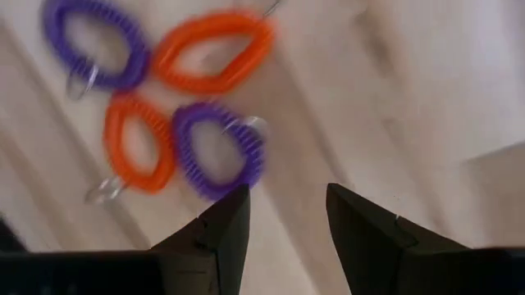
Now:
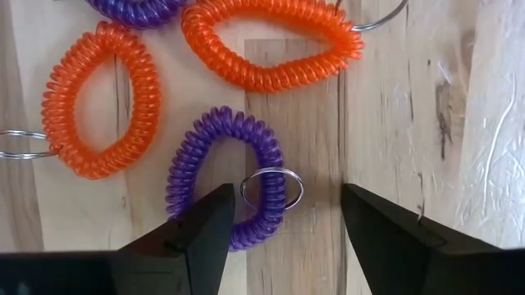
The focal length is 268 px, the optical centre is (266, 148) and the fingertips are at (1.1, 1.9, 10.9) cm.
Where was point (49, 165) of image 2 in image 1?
[128, 194]
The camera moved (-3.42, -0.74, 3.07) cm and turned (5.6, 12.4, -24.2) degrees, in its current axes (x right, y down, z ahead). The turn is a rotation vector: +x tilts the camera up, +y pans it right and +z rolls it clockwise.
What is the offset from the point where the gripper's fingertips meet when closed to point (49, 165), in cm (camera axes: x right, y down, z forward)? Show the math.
Same point in image 1: (128, 194)
Lens distortion: small
Without the rotation = (128, 194) rotated by (-5.6, -12.4, 24.2) degrees = (29, 145)
Disparity in x = 29 - 49 = -20 px
Pixels from centre = 29 - 266 = -237 px
Depth = (focal length * move right - pixels from centre * move ahead) / disparity = (268 * (-3.42) - (-237) * 3.07) / (-20) = (-916.56 - (-727.59)) / (-20) = -188.97 / (-20) = 9.4 cm
Right of the camera = (x - centre x) * depth / focal length = (49 - 266) * 9.4 / 268 = -7.6 cm
Down from the camera = (y - centre y) * depth / focal length = (165 - 148) * 9.4 / 268 = 0.6 cm
Offset = (right, down, depth) - fingertips = (-7.6, 0.6, 9.4) - (1.1, 1.9, 10.9) = (-8.7, -1.3, -1.5) cm
If I closed now, would that point be between the fingertips? no
